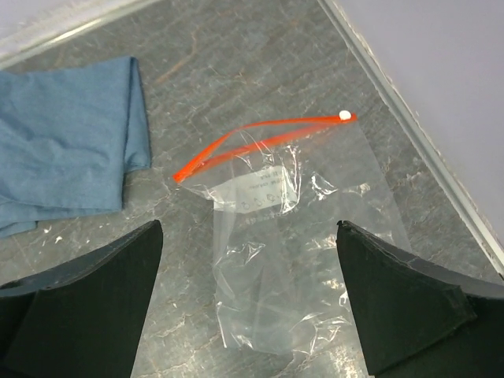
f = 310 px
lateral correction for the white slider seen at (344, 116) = right
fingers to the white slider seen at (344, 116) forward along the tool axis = 26.0 centimeters
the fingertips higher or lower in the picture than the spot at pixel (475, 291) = higher
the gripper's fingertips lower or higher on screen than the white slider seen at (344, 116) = lower
